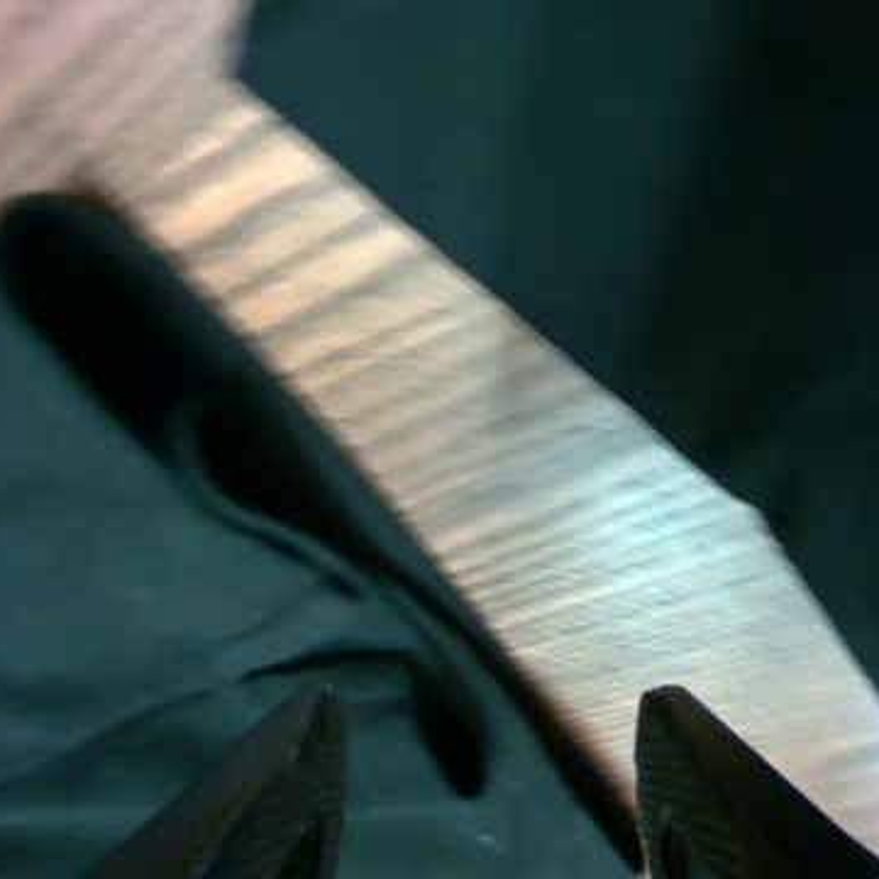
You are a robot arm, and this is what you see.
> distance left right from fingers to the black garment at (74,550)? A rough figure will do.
95 millimetres to the left, approximately.
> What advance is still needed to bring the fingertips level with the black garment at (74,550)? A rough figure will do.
Approximately 81 millimetres.
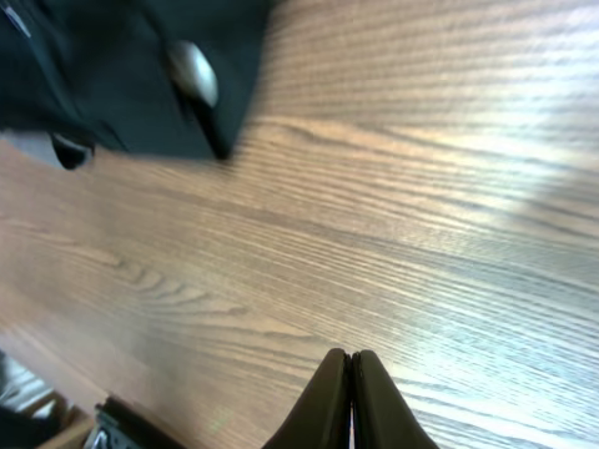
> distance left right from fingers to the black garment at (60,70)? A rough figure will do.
257 millimetres to the left, approximately.
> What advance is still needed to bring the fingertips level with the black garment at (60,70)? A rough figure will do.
Approximately 303 millimetres.
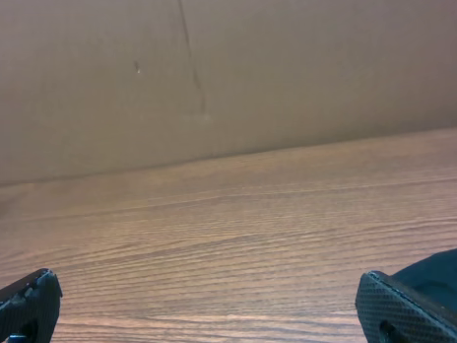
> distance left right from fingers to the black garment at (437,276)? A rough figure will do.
207 millimetres to the right, approximately.
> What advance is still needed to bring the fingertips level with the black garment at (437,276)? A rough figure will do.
Approximately 150 millimetres.
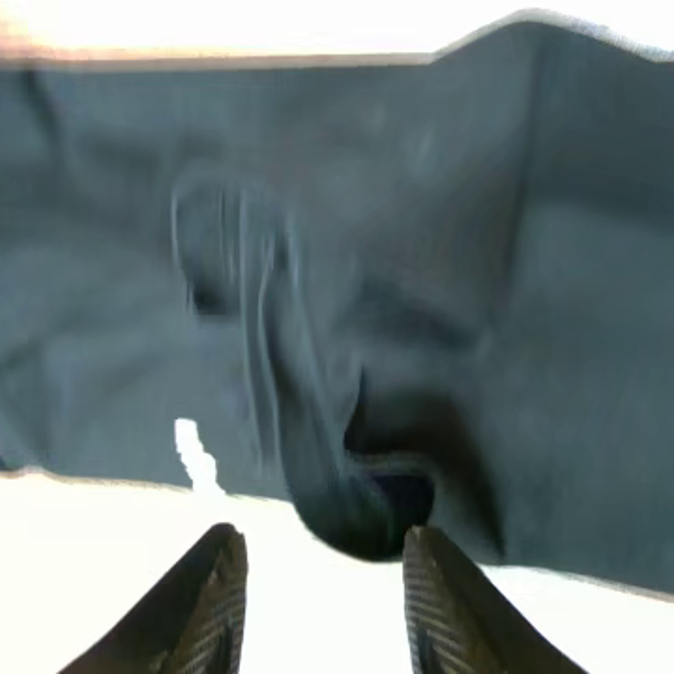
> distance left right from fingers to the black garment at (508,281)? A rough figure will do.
60 millimetres to the right, approximately.
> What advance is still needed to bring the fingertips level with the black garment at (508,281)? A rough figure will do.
Approximately 117 millimetres.
